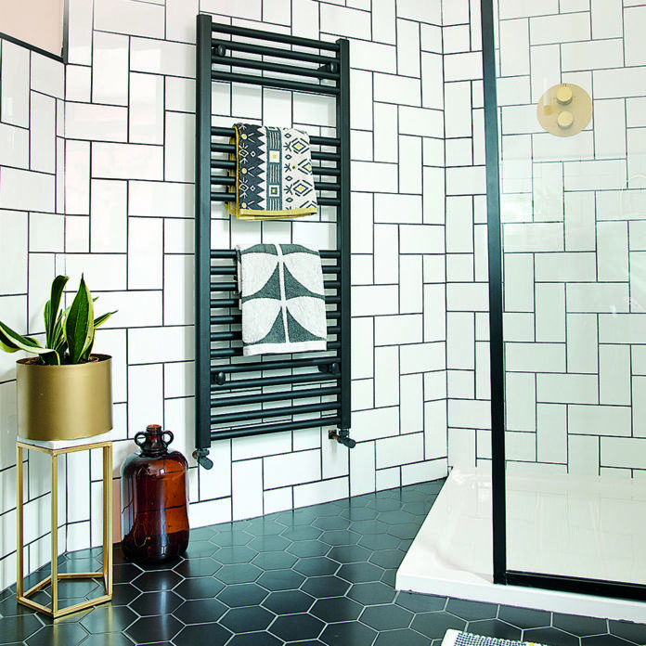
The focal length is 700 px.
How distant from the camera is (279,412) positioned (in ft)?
7.29

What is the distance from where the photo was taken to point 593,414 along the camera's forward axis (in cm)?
164

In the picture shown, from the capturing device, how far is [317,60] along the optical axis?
88.2 inches

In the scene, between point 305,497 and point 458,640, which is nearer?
point 458,640

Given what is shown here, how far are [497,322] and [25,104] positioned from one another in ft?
4.36

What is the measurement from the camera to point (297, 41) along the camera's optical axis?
87.2 inches

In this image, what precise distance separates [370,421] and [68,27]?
5.15 ft

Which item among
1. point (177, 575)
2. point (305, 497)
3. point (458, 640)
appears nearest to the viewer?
point (458, 640)

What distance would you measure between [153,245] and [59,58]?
57cm

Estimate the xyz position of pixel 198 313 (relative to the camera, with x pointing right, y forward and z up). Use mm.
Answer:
(-370, 2064, 29)

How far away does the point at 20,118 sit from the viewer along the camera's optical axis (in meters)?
1.79

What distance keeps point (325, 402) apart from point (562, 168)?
1.09m

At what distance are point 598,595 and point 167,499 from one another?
111 cm

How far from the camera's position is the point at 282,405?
7.60 feet

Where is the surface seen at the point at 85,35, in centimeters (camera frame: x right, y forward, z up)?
(-67, 198, 82)

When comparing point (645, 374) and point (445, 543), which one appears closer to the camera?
point (645, 374)

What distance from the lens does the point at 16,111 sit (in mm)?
1778

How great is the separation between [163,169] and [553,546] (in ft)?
4.92

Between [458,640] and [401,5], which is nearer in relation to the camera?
[458,640]

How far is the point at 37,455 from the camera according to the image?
1.88 m

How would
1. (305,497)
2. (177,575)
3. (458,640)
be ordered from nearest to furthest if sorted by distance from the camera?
(458,640) < (177,575) < (305,497)

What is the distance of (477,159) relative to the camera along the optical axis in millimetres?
2615

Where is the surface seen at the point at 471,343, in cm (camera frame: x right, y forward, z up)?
(56, 264, -8)
